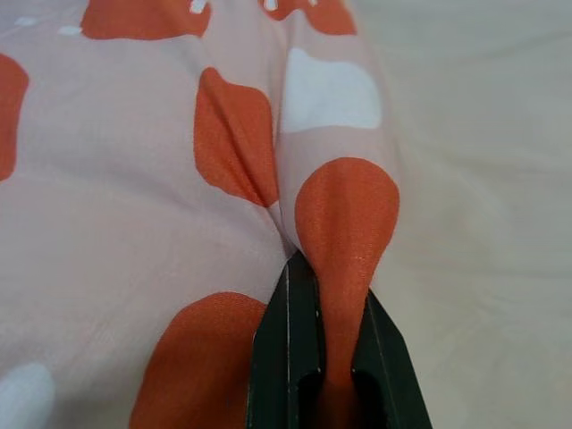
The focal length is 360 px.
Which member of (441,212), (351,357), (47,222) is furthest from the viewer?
(441,212)

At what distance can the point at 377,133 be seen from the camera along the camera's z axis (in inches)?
4.37

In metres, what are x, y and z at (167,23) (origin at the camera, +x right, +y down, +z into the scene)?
(-0.042, -0.066, 0.130)

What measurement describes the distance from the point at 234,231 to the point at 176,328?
0.098 feet

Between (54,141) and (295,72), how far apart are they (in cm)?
7.8

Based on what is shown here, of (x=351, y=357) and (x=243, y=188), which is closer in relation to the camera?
(x=351, y=357)

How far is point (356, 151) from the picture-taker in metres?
0.101

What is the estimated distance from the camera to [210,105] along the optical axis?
0.385 ft

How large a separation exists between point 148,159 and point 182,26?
5.6 cm

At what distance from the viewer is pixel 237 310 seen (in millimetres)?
93

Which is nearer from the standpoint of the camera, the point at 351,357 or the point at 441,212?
the point at 351,357

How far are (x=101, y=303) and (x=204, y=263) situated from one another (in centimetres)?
2.6

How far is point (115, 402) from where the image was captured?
0.083 metres

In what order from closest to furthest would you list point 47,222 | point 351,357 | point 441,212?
1. point 351,357
2. point 47,222
3. point 441,212

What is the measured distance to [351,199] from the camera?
0.086 meters

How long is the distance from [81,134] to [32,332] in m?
0.056

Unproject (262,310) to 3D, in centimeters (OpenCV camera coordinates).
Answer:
(-0.6, 2.7, 9.5)

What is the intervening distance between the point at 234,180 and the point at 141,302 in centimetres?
4.2

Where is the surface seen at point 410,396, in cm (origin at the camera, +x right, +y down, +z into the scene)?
(2.1, 3.2, 6.2)

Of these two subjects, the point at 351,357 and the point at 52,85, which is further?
the point at 52,85

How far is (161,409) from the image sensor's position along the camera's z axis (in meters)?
0.082

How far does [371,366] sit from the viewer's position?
0.065m

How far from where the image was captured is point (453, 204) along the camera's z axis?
0.714 ft
